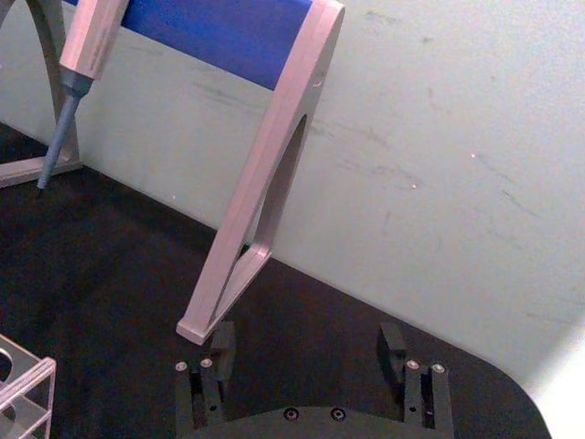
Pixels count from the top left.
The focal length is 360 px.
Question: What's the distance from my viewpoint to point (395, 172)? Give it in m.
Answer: 0.381 metres

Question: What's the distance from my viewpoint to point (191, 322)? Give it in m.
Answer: 0.294 metres

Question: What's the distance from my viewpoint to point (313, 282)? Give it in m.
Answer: 0.436 metres

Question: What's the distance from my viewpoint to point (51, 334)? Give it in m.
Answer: 0.259 metres

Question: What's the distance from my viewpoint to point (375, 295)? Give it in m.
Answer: 0.434 metres

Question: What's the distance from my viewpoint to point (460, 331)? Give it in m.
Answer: 0.420 metres

